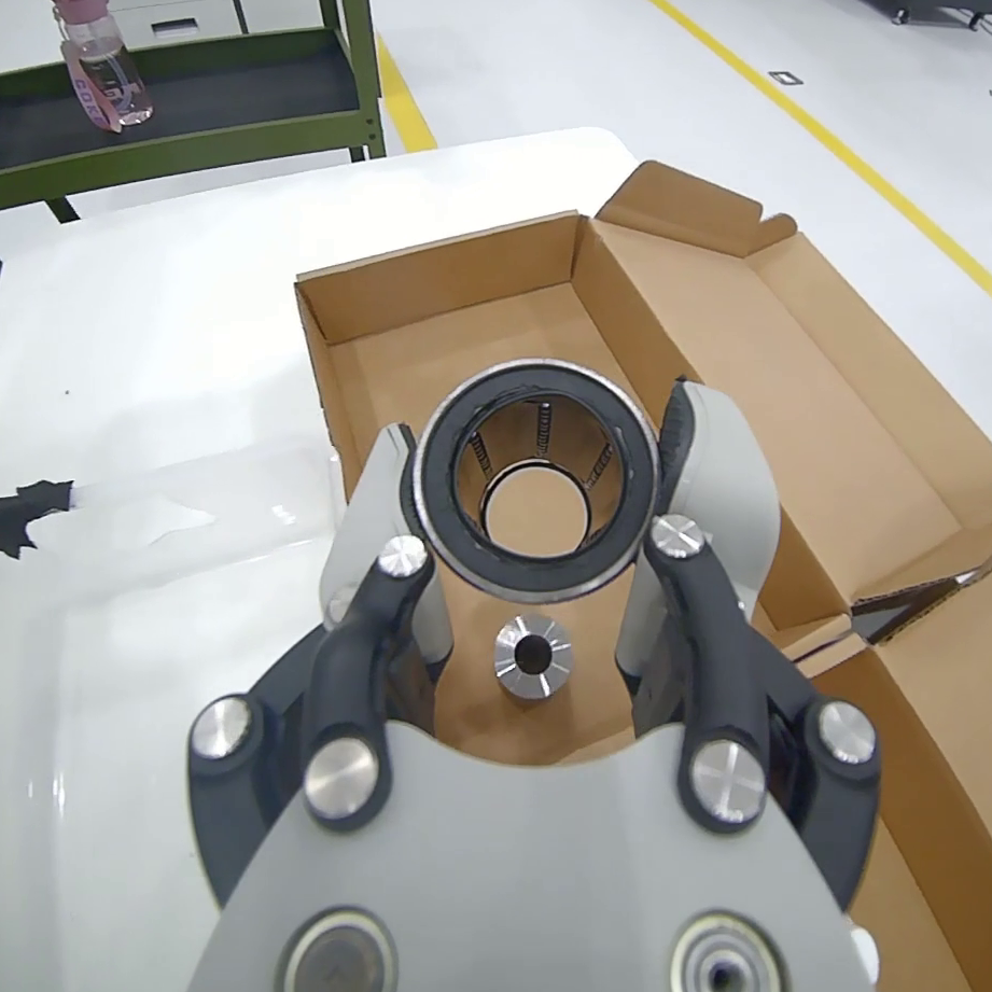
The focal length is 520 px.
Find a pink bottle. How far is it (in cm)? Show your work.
Pixel: (94, 55)
Opposite edges: (67, 66), (124, 42)
Size in the image = sqrt((124 - 67)**2 + (66 - 42)**2) = 62 px
Real size ~ 9.7 cm
Distance = focal length * real size / size in the image = 520 * 9.7 / 62 = 81.4 cm
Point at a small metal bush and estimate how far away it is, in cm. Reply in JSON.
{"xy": [534, 655], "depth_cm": 24.2}
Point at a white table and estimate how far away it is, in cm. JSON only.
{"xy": [155, 289], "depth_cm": 40.9}
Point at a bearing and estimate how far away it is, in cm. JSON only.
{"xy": [430, 491], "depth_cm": 10.4}
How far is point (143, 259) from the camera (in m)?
0.425
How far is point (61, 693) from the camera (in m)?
0.258
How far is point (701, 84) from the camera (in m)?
1.922
